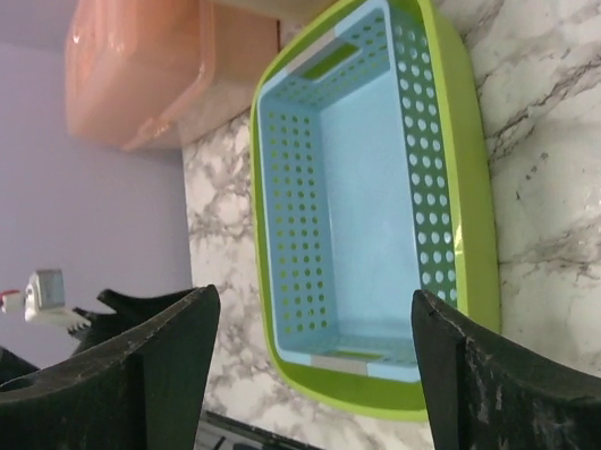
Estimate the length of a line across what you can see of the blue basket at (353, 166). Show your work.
Real span ≈ 30.0 cm
Edge pixels: (344, 18), (368, 376)
Span in the image = sqrt((368 - 344)^2 + (376 - 18)^2) = 359 px
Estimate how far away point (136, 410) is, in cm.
8.7
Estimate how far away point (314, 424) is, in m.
0.569
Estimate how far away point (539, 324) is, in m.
0.335
